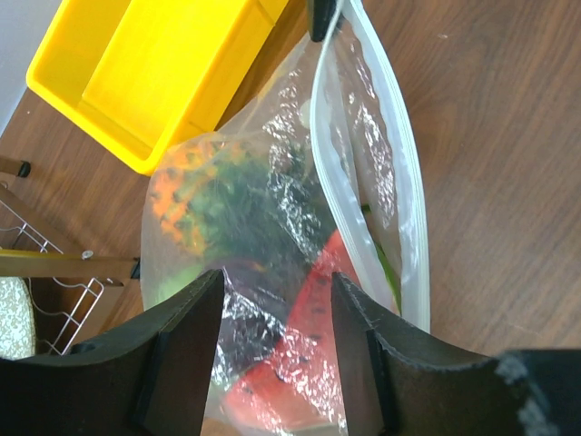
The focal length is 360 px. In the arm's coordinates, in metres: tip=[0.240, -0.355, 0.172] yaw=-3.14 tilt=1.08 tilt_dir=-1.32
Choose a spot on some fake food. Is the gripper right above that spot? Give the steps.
Fake food: at (309, 300)
Going straight down, the gripper lands at: (311, 280)
Error right in the picture ≈ -0.002 m
Error up in the picture ≈ -0.010 m
Picture right, in the arm's axes = (cos(yaw), sin(yaw)) = (cos(-3.14), sin(-3.14)) = (-1.000, -0.002)
Picture up, in the arm's axes = (-sin(yaw), cos(yaw)) = (0.002, -1.000)
Move = error right × picture right + error up × picture up = -0.002 × (-1.000, -0.002) + (-0.010) × (0.002, -1.000) = (0.002, 0.010) m
New position = tip + move = (0.240, -0.355) + (0.002, 0.010) = (0.242, -0.345) m
Length of the move = √(0.002² + 0.010²) = 0.010 m
Lined up (within 0.02 m)? 0.010 < 0.02, so yes
